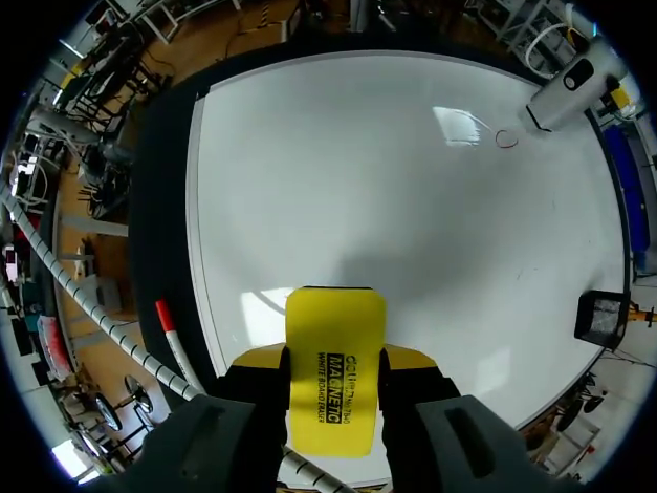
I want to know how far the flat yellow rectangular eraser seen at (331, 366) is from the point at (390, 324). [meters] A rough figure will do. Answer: Approx. 0.11 m.
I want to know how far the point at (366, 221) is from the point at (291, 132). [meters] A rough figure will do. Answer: Approx. 0.12 m.
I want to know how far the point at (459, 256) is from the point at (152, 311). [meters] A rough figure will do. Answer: Approx. 0.36 m.
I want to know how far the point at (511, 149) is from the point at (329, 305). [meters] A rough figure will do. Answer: Approx. 0.28 m.
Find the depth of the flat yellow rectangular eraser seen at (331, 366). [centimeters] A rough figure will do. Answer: Approx. 9 cm.
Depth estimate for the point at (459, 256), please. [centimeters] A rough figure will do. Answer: Approx. 18 cm.
